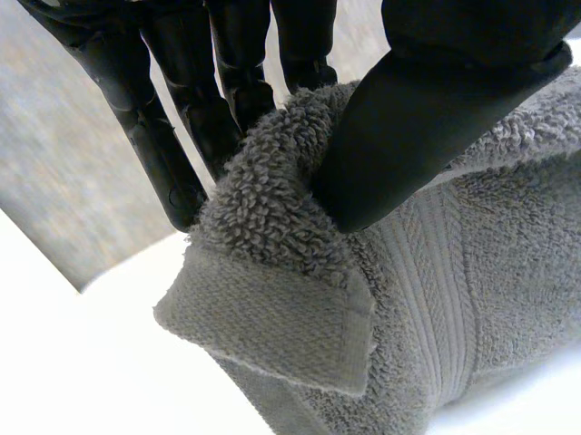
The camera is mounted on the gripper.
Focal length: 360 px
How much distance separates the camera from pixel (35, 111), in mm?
616
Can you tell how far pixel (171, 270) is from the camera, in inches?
25.8
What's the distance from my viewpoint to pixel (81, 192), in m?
0.685
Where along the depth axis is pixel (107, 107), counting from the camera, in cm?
65.2
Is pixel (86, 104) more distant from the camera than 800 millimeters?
no
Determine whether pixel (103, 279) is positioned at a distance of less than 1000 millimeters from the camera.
yes
